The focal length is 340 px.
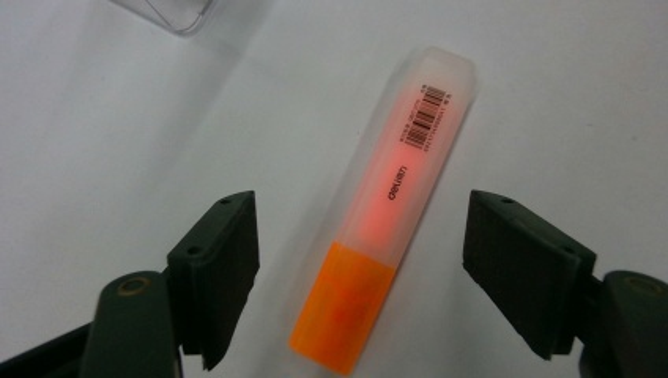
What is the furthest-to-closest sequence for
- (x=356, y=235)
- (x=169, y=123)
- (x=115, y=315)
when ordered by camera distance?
(x=169, y=123) > (x=356, y=235) > (x=115, y=315)

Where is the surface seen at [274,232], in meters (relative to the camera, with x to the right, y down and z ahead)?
(-0.024, 0.017, 0.137)

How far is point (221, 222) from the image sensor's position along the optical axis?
0.255ft

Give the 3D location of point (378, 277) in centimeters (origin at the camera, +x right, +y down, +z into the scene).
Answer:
(1.5, 3.1, 11.8)

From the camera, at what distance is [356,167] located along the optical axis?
138mm

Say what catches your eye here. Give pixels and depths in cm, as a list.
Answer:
- orange highlighter [385, 213]: 11.9 cm

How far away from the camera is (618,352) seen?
0.172 feet

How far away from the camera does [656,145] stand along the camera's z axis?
5.02 inches

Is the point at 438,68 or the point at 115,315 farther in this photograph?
the point at 438,68

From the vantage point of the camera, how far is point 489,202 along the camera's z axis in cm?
8.8

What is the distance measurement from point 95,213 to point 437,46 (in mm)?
160

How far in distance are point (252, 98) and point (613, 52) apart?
146 mm

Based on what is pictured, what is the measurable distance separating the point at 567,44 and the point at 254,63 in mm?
129

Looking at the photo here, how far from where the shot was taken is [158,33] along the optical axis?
6.07 inches

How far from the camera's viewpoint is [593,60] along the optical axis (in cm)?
13.4

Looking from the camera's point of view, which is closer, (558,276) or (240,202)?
(558,276)

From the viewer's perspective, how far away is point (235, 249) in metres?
0.079

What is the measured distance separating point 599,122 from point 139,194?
0.188 metres
